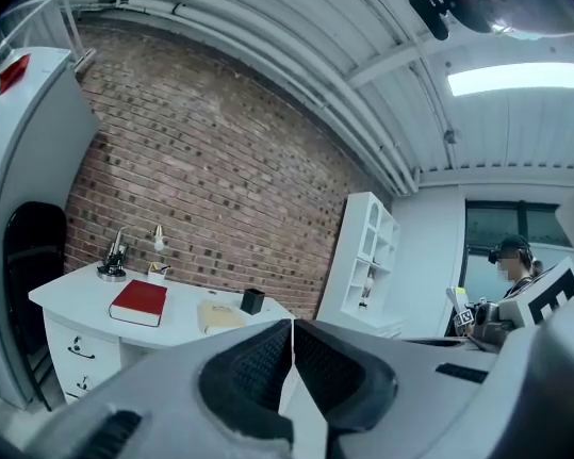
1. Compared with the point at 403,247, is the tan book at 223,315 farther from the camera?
nope
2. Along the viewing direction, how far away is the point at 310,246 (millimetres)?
Roughly 1436 millimetres.
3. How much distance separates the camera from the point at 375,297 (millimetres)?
Estimated at 1858 millimetres.
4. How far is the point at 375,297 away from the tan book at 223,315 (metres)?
Straight line: 2.004 metres.
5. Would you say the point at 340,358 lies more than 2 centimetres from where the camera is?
yep
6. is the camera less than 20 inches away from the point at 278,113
nope
